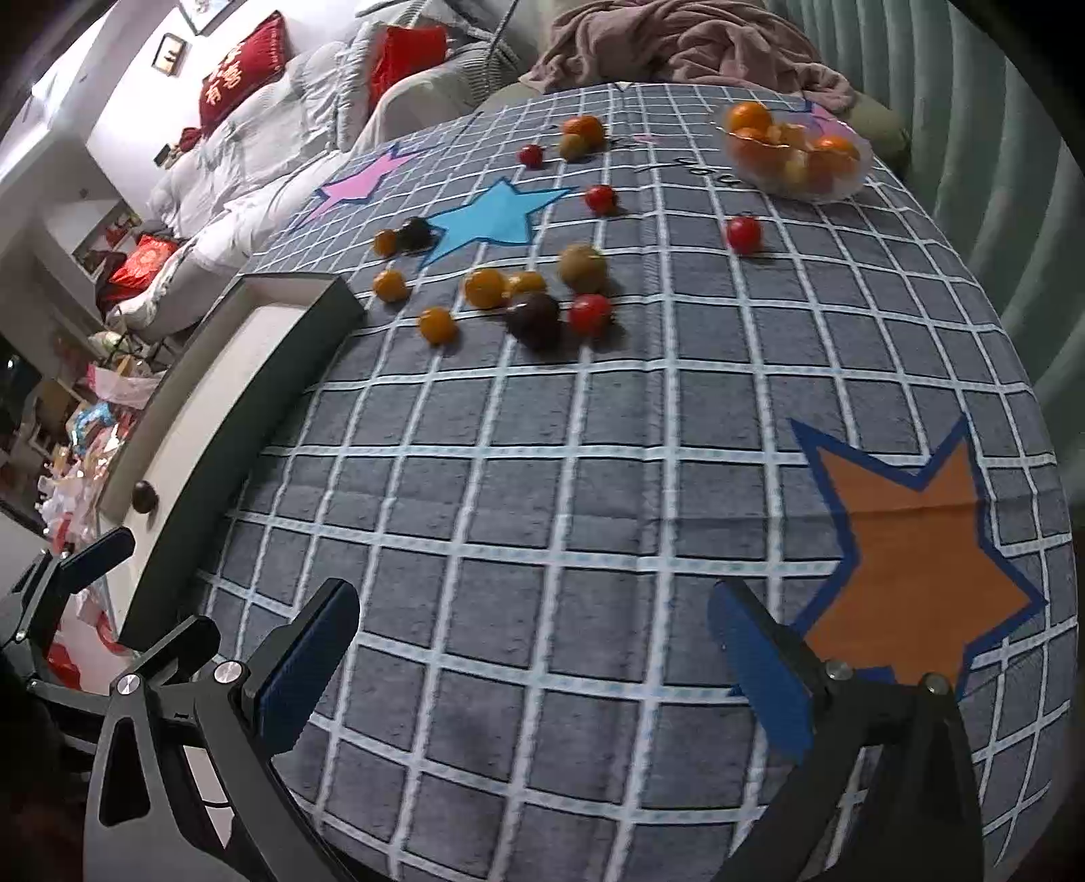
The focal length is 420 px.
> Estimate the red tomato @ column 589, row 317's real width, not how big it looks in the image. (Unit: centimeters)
That'd be about 2 cm.
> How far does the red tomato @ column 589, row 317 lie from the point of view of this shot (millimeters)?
175 mm from the camera.
